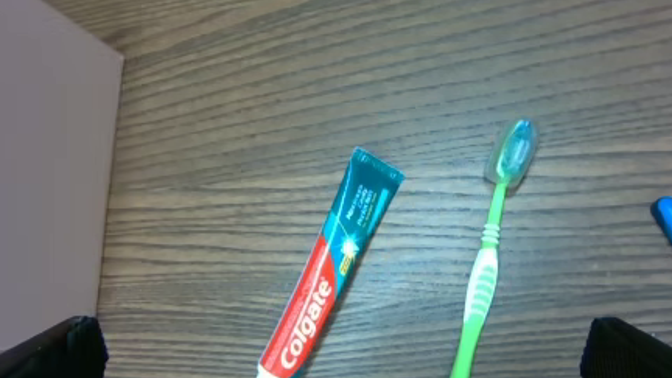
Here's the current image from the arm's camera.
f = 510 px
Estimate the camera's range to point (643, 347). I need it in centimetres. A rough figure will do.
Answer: The camera is 8 cm from point (643, 347).
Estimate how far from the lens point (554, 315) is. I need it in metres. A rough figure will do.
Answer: Approximately 0.25 m.
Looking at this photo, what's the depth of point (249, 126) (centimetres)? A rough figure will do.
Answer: The camera is 31 cm from point (249, 126).
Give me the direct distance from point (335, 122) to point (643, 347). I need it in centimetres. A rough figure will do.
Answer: About 23 cm.
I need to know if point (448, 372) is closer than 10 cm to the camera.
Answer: no
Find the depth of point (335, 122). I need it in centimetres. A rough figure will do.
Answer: That's 30 cm.
